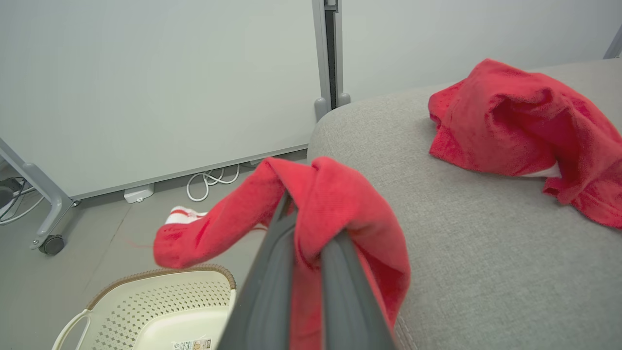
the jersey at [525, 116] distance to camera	19 centimeters
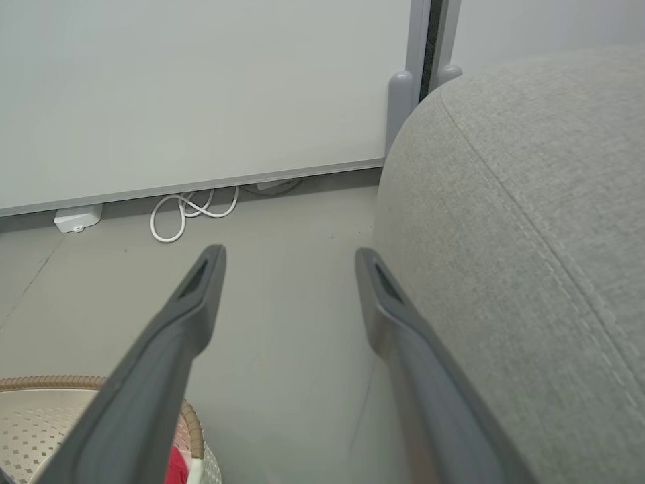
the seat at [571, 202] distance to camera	15 centimeters
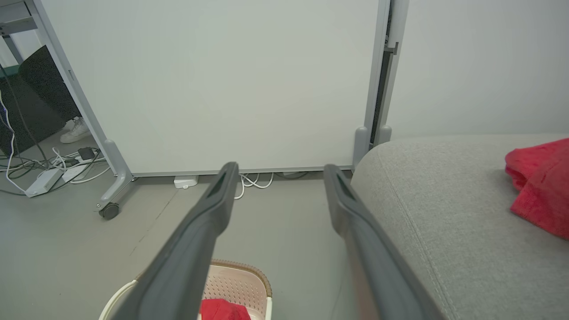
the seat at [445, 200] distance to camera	29 centimeters
